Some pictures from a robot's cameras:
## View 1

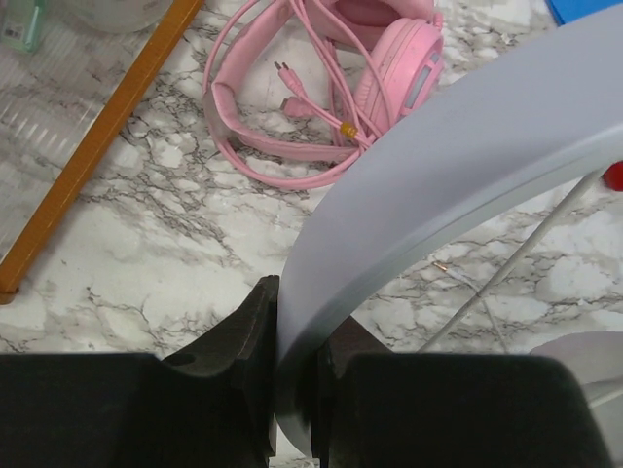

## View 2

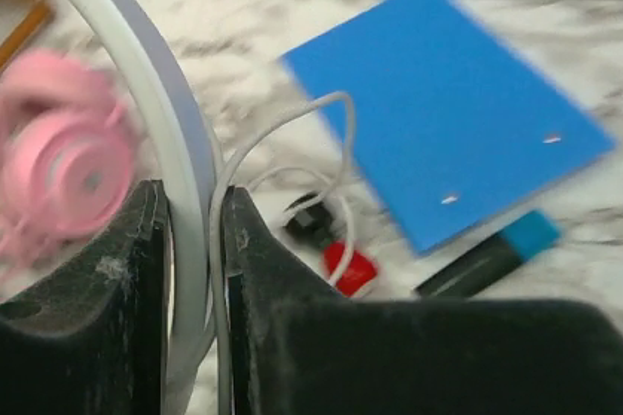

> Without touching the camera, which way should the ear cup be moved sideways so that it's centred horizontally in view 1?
left
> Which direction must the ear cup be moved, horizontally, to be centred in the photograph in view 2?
right
